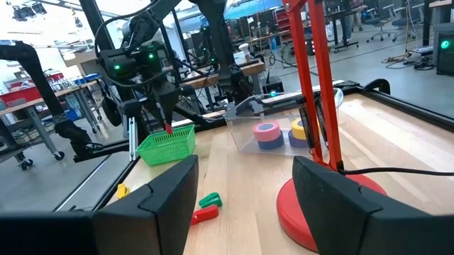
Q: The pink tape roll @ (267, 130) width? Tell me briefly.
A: Maybe 5.6 centimeters.
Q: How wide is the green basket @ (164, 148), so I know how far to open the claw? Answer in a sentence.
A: It measures about 15.5 centimeters.
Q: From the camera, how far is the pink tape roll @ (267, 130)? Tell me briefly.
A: Maybe 47.8 centimeters.
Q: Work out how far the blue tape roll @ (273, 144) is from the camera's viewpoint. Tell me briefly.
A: Around 49.9 centimeters.
